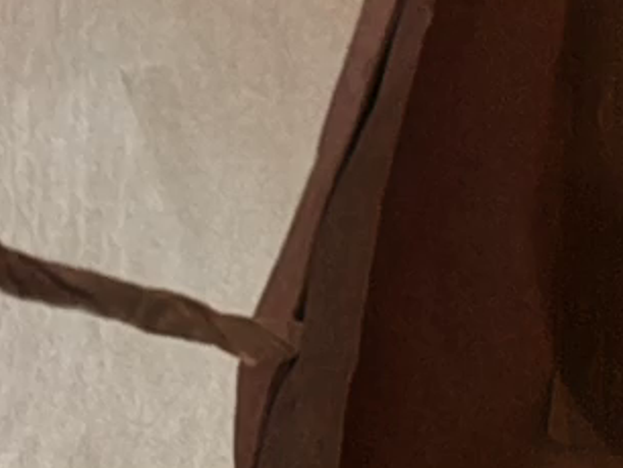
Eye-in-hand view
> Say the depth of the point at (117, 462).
16.6 cm
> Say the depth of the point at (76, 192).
18.4 cm
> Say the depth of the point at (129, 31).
17.9 cm
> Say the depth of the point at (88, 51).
19.0 cm
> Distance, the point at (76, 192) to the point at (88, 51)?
4.2 cm
